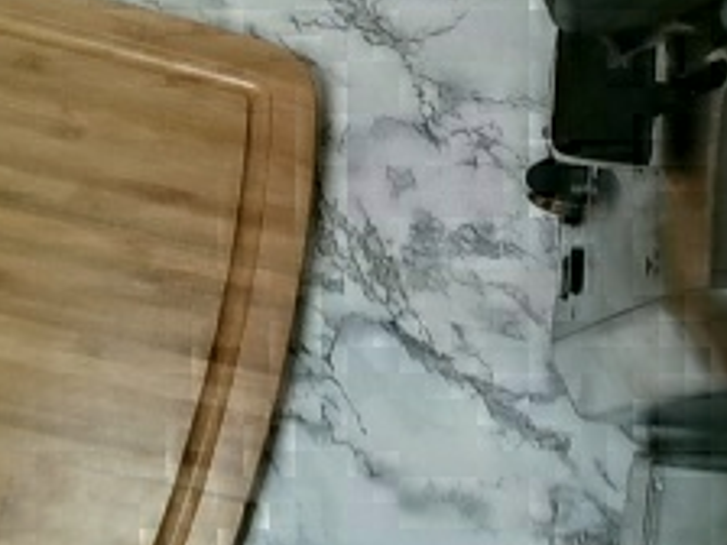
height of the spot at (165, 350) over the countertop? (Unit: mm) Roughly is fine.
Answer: 19 millimetres
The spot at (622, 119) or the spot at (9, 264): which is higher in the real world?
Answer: the spot at (622, 119)
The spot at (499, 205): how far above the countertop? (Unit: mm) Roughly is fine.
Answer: 0 millimetres
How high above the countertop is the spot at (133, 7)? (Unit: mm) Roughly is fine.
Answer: 19 millimetres
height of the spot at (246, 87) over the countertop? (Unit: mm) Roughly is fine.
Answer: 18 millimetres
